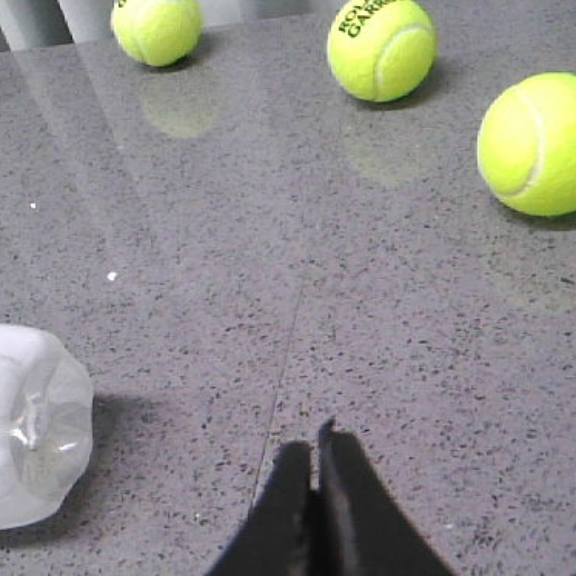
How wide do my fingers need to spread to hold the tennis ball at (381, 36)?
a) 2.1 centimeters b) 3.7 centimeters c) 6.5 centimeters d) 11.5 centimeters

c

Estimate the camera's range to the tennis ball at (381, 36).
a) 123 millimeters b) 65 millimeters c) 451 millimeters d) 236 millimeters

c

